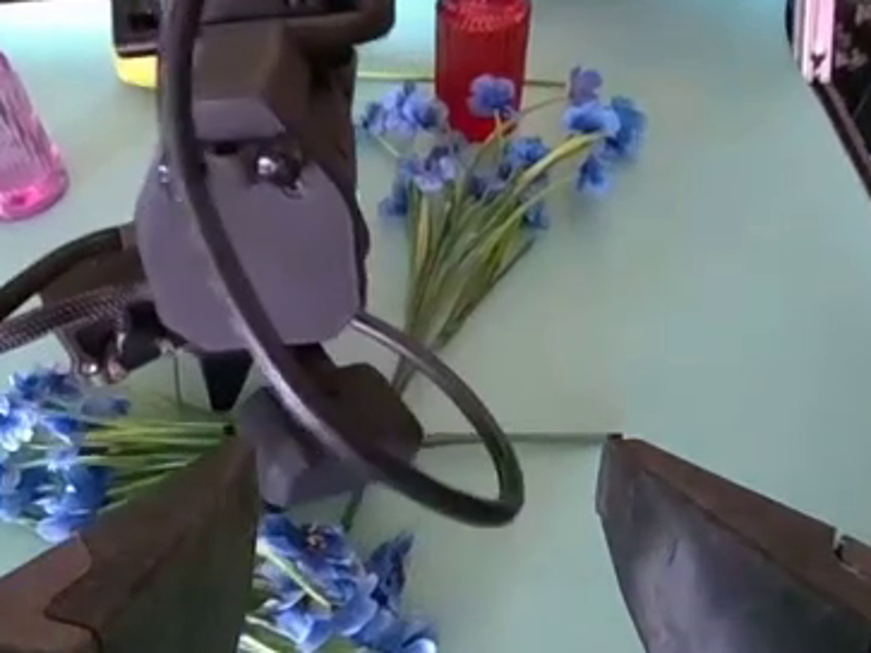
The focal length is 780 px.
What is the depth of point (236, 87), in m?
0.179
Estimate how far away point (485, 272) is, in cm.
45.3
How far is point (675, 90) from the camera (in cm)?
54.5
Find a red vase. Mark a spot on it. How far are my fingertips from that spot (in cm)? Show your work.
Where the fingertips would meet: at (436, 469), depth ~ 11.0 cm
Red vase: at (483, 6), depth ~ 46.7 cm
Ahead = object depth - fingertip depth = 46.7 - 11.0 = 35.7 cm
Right of the fingertips ~ 6.2 cm
Down from the fingertips ~ -21.7 cm
Total distance = sqrt(ahead**2 + right**2 + down**2) = sqrt(35.7**2 + 6.2**2 + (-21.7)**2) = 42.2 cm
